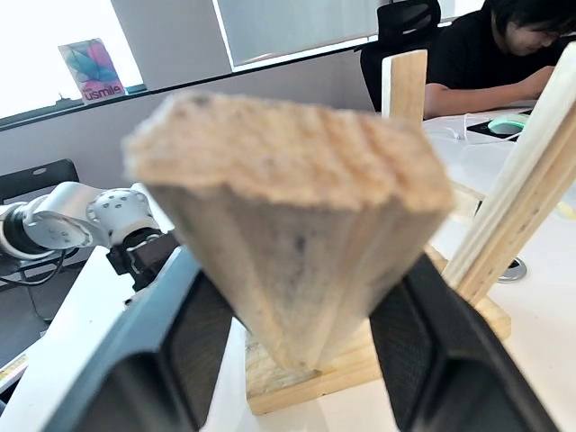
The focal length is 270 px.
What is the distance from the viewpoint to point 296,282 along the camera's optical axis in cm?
6.0

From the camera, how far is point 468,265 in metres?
0.181

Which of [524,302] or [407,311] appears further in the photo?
[524,302]

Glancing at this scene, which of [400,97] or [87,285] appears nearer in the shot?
[400,97]

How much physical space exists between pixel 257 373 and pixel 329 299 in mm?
202

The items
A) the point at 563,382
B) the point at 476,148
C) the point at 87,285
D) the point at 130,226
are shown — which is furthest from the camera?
the point at 476,148

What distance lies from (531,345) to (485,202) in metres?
0.169

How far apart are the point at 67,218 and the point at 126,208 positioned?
0.058 metres

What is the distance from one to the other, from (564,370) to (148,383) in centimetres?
30.5

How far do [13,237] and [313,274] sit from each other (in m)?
0.405

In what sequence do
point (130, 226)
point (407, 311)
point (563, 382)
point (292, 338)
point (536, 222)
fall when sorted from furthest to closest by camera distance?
point (130, 226), point (563, 382), point (536, 222), point (292, 338), point (407, 311)

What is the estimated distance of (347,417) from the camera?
0.709 feet

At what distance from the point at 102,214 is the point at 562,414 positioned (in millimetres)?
435

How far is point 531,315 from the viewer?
0.848 ft

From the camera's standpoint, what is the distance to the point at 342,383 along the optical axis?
22.7 cm

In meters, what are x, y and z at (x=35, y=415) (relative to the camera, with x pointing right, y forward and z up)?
(-0.251, 0.260, -0.182)

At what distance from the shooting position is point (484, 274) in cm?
18.3

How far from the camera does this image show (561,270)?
11.62 inches

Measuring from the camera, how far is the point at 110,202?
0.968ft

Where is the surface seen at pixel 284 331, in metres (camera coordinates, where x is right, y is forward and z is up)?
(-0.002, 0.085, -0.032)

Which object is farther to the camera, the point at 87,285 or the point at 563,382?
the point at 87,285

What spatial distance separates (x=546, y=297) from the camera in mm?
271

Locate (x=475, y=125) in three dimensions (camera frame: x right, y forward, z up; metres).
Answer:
(0.495, 0.736, 0.279)
